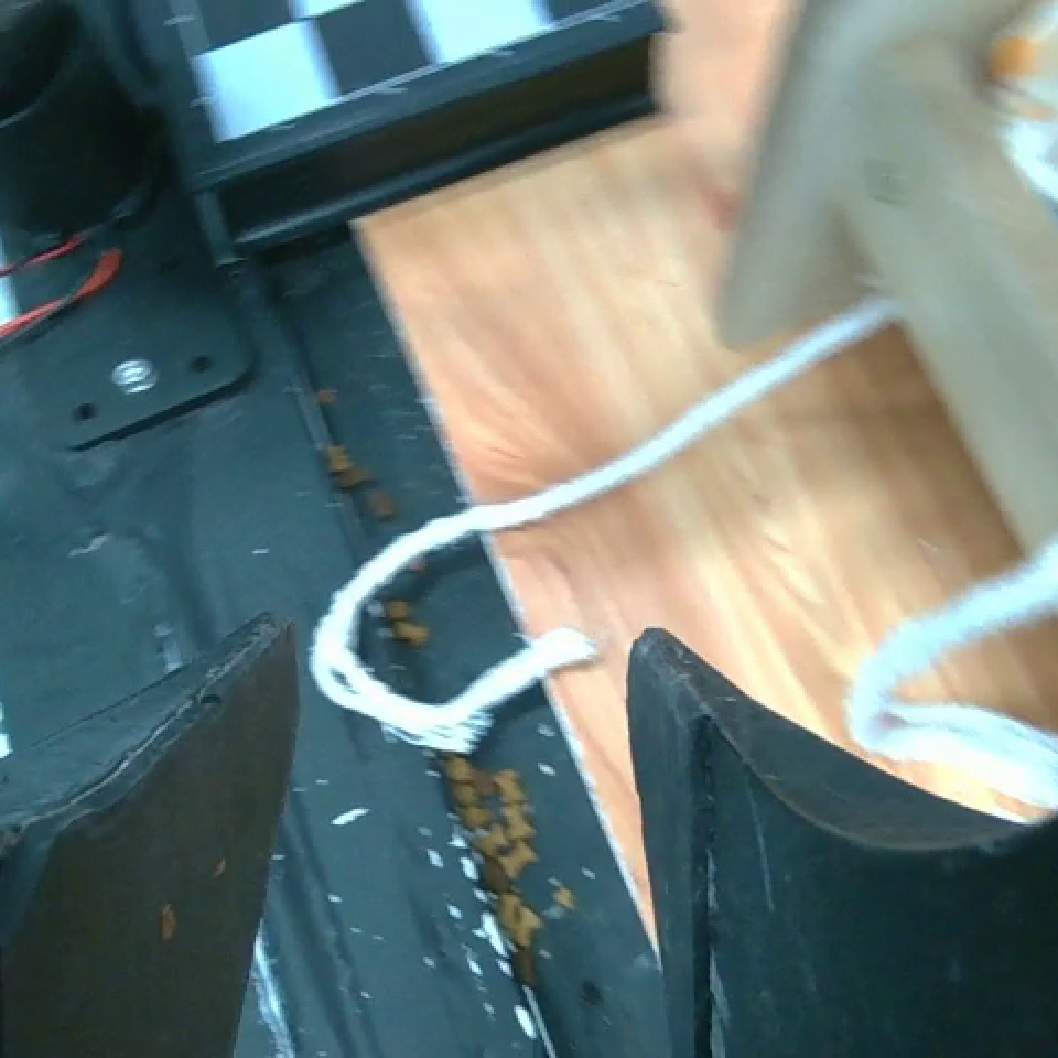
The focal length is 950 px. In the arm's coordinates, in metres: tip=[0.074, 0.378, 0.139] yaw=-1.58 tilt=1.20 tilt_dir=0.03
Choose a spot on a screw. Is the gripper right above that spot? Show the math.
Screw: pixel (133, 375)
Spot straight below the gripper: (523, 728)
Offset right in the image: about -0.124 m
Offset up in the image: about 0.111 m
Image right, in the arm's axes = (cos(yaw), sin(yaw)) = (cos(-1.58), sin(-1.58)) = (-0.009, -1.000)
Image up, in the arm's axes = (-sin(yaw), cos(yaw)) = (1.000, -0.009)
Move = offset right * image right + offset up * image up = -0.124 * (-0.009, -1.000) + 0.111 * (1.000, -0.009) = (0.112, 0.123) m
Goal = tip + move = (0.074, 0.378) + (0.112, 0.123) = (0.186, 0.501) m
Length of the move = sqrt(0.112^2 + 0.123^2) = 0.166 m
Lined up (within 0.02 m)? 0.166 >= 0.02, so no
